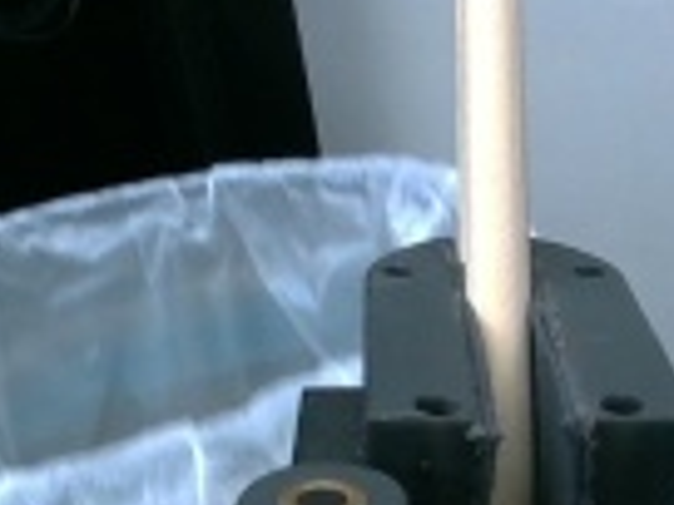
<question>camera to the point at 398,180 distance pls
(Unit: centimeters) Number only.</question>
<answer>38.4</answer>
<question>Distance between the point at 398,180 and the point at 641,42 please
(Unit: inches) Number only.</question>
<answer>49.8</answer>
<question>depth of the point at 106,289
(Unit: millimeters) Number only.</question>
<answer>434</answer>
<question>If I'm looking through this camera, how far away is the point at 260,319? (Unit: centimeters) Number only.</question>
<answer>43.6</answer>
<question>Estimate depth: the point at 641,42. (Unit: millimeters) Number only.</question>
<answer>1544</answer>
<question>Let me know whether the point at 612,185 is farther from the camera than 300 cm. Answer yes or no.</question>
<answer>No</answer>
